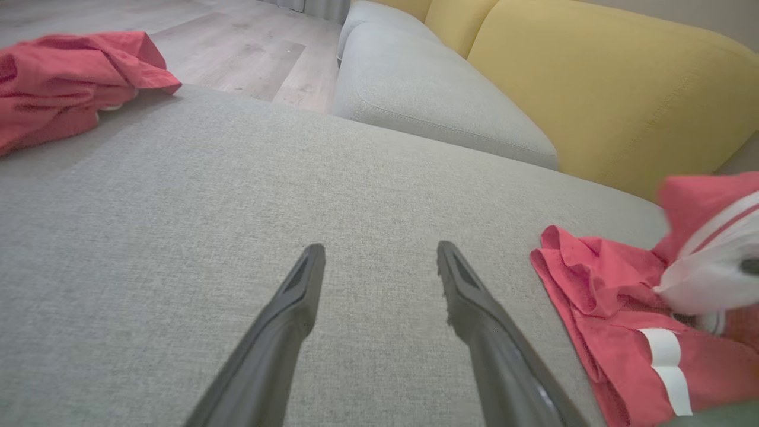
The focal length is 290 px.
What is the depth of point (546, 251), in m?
0.254
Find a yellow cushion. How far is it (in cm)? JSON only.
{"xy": [633, 85], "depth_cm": 62.7}
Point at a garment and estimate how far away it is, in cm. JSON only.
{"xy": [72, 76], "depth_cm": 20.5}
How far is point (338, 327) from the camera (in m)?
0.175
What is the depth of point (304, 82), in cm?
152.9
